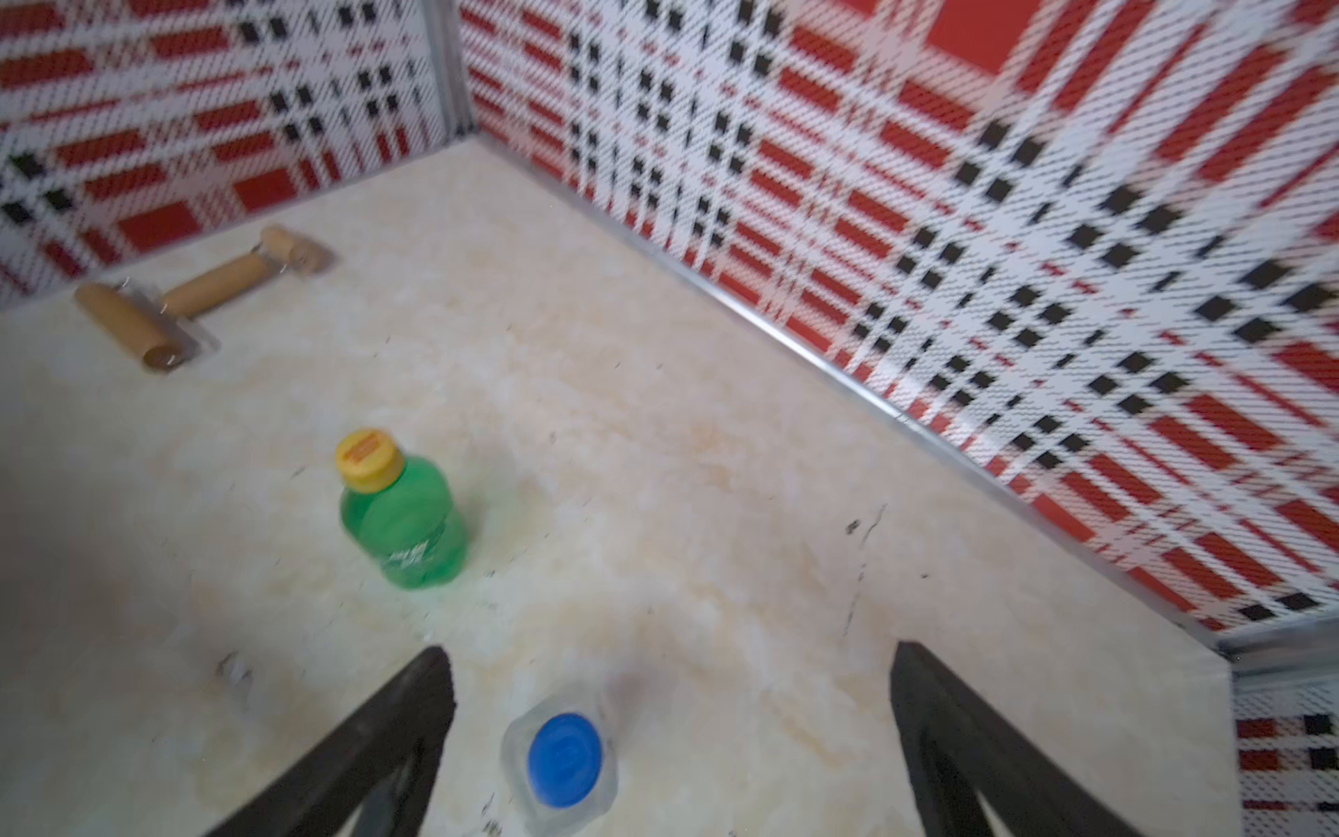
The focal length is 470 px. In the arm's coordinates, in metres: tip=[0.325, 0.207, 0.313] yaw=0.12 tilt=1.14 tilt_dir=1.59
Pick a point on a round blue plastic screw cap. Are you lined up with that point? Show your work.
Round blue plastic screw cap: pixel (565, 759)
Spot straight below the gripper: (606, 746)
Error right in the picture ≈ -0.018 m
Error up in the picture ≈ -0.005 m
Picture right, in the arm's axes = (cos(yaw), sin(yaw)) = (cos(0.12), sin(0.12)) = (0.993, 0.120)
Picture up, in the arm's axes = (-sin(yaw), cos(yaw)) = (-0.120, 0.993)
Move = error right * picture right + error up * picture up = -0.018 * (0.993, 0.120) + (-0.005) * (-0.120, 0.993) = (-0.017, -0.007) m
Goal = tip + move = (0.325, 0.207) + (-0.017, -0.007) = (0.308, 0.200) m
Length of the move = sqrt((-0.017)^2 + (-0.007)^2) = 0.018 m
Lined up (within 0.02 m)? 0.018 < 0.02, so yes
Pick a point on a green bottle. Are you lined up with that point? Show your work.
Green bottle: pixel (397, 510)
Spot straight below the gripper: (606, 746)
Error right in the picture ≈ -0.135 m
Error up in the picture ≈ 0.111 m
Picture right, in the arm's axes = (cos(yaw), sin(yaw)) = (cos(0.12), sin(0.12)) = (0.993, 0.120)
Picture up, in the arm's axes = (-sin(yaw), cos(yaw)) = (-0.120, 0.993)
Move = error right * picture right + error up * picture up = -0.135 * (0.993, 0.120) + 0.111 * (-0.120, 0.993) = (-0.147, 0.094) m
Goal = tip + move = (0.325, 0.207) + (-0.147, 0.094) = (0.178, 0.301) m
Length of the move = sqrt((-0.147)^2 + 0.094^2) = 0.174 m
Lined up (within 0.02 m)? 0.174 >= 0.02, so no
